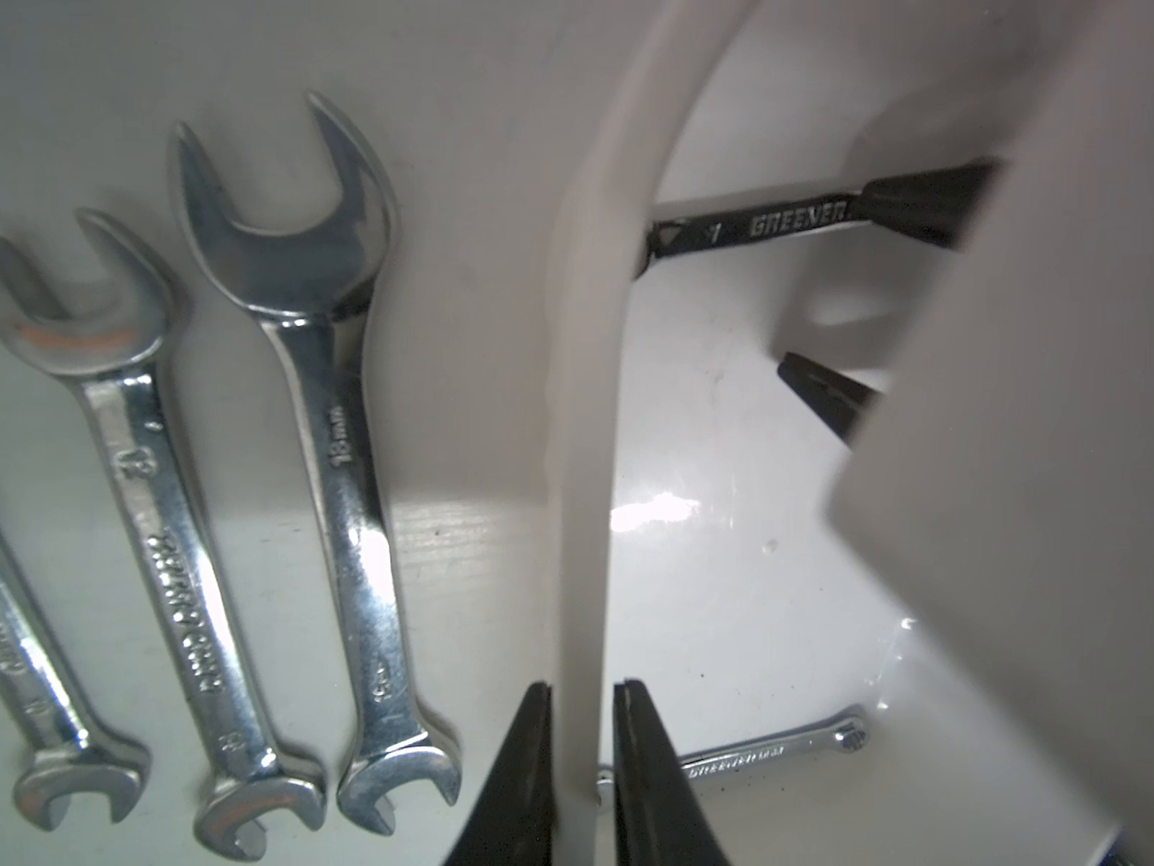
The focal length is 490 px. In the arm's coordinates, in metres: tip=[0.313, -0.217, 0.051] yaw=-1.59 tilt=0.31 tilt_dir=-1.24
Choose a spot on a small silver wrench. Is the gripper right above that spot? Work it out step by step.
Small silver wrench: at (82, 755)
Spot straight below the gripper: (550, 571)
Offset right in the image: about -0.113 m
Offset up in the image: about -0.026 m
Image right, in the arm's axes = (cos(yaw), sin(yaw)) = (cos(-1.59), sin(-1.59)) = (-0.019, -1.000)
Image up, in the arm's axes = (-sin(yaw), cos(yaw)) = (1.000, -0.019)
Move = offset right * image right + offset up * image up = -0.113 * (-0.019, -1.000) + (-0.026) * (1.000, -0.019) = (-0.024, 0.113) m
Target = tip + move = (0.313, -0.217) + (-0.024, 0.113) = (0.289, -0.104) m
Distance to move = sqrt((-0.024)^2 + 0.113^2) = 0.116 m
Lined up (within 0.02 m)? 0.116 >= 0.02, so no
